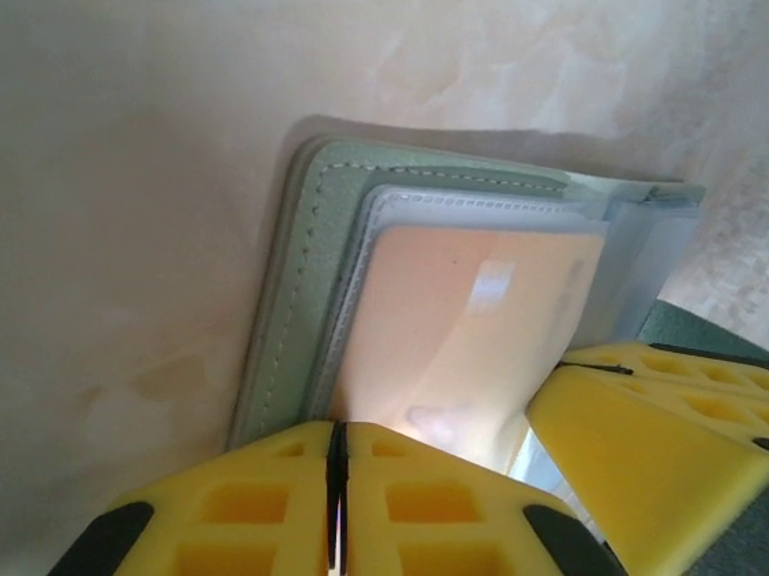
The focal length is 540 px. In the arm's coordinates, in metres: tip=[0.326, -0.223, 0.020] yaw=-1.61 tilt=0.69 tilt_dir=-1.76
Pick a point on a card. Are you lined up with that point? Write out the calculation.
Card: at (466, 330)
Going straight down, the gripper lands at: (310, 420)
Offset right in the image ≈ 0.028 m
Offset up in the image ≈ 0.013 m
Image right, in the arm's axes = (cos(yaw), sin(yaw)) = (cos(-1.61), sin(-1.61)) = (-0.039, -0.999)
Image up, in the arm's axes = (-sin(yaw), cos(yaw)) = (0.999, -0.039)
Move = offset right × image right + offset up × image up = 0.028 × (-0.039, -0.999) + 0.013 × (0.999, -0.039) = (0.012, -0.028) m
Goal = tip + move = (0.326, -0.223) + (0.012, -0.028) = (0.338, -0.251) m
Length of the move = √(0.012² + (-0.028)²) = 0.030 m
Lined up (within 0.02 m)? 0.030 ≥ 0.02, so no
